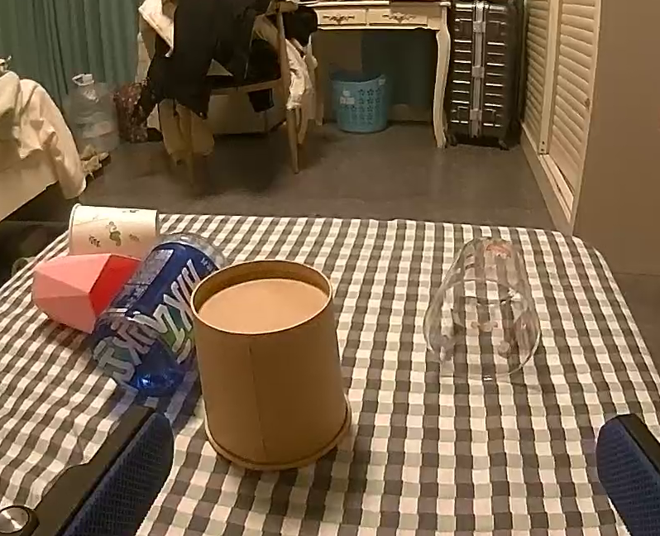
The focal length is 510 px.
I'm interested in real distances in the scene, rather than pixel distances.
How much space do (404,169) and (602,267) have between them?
5.832 ft

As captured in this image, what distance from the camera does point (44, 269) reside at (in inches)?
14.82

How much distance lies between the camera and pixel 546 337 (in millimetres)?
349

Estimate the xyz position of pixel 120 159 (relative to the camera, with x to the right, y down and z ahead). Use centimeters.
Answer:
(-114.0, -57.7, 254.8)

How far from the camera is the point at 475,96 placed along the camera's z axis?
2231mm

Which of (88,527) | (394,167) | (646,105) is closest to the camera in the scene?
(88,527)

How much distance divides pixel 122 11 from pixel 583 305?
11.383ft

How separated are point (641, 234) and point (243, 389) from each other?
1.379 m

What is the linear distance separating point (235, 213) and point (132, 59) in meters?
1.971

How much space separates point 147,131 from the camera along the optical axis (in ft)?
9.034

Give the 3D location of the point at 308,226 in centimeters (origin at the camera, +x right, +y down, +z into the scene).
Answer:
(-2.2, -4.3, 52.1)

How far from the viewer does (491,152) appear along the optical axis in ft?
7.593

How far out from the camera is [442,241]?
18.94 inches

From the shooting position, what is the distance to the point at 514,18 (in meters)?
2.048

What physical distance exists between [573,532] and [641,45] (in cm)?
122.9

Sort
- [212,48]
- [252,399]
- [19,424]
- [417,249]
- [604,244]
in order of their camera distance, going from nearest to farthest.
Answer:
1. [252,399]
2. [19,424]
3. [417,249]
4. [604,244]
5. [212,48]

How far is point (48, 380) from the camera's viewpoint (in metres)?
0.331

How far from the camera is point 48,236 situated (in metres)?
1.680

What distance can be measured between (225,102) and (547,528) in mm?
2530

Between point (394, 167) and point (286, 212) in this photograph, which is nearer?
point (286, 212)

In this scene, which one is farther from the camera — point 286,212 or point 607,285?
point 286,212

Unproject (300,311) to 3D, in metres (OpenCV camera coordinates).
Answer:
(-0.015, 0.022, 0.254)

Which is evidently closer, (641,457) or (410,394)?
(641,457)
